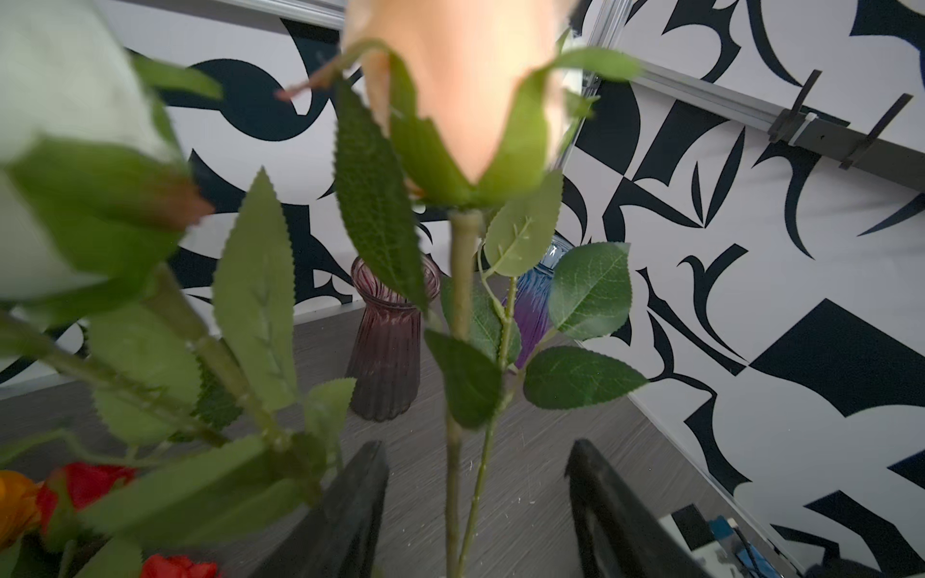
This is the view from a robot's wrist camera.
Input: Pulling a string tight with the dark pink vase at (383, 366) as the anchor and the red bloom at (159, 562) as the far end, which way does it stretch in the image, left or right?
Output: Left.
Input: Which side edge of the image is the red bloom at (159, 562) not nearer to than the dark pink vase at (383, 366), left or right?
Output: Right.
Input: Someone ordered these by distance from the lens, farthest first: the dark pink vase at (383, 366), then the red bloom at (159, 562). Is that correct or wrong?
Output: Correct.
